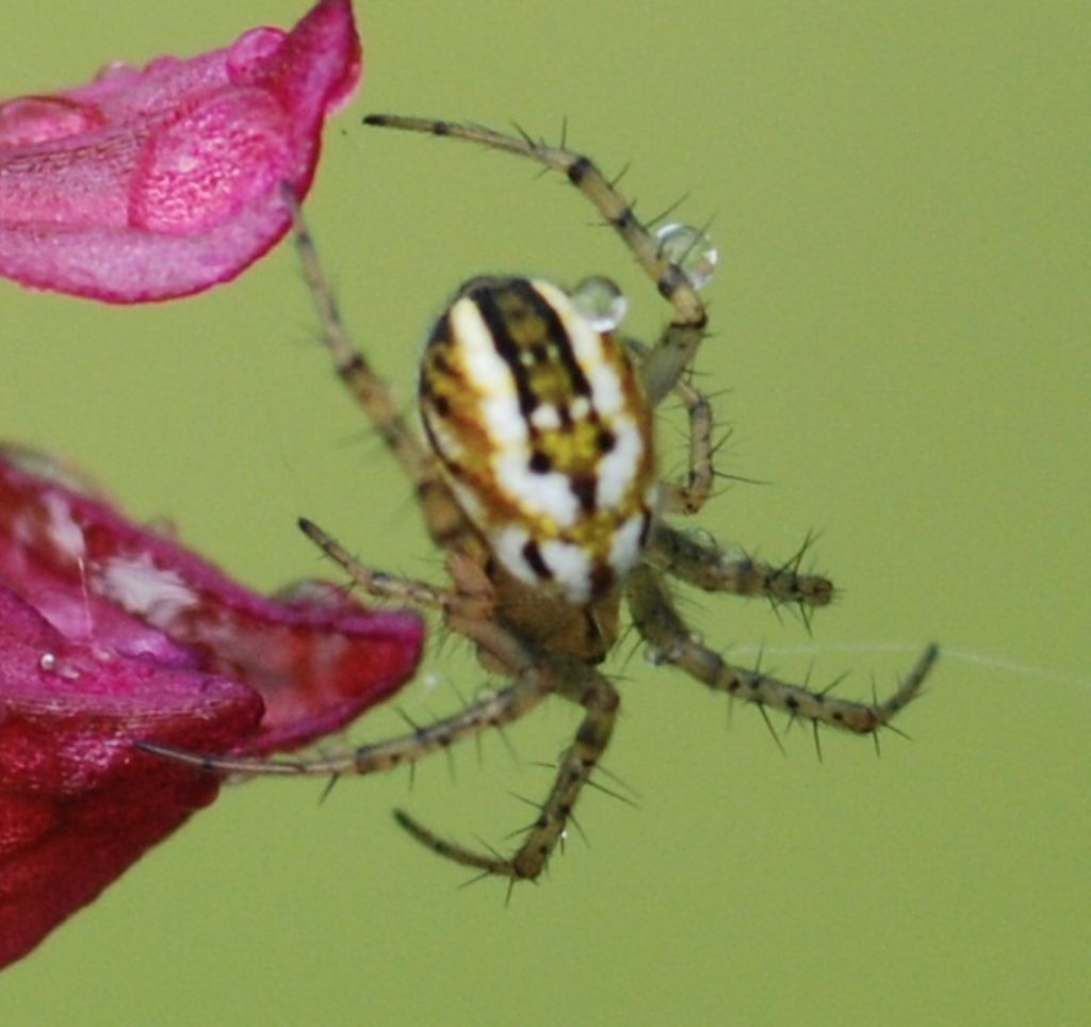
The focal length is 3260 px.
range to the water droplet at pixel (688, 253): 5.3 centimetres
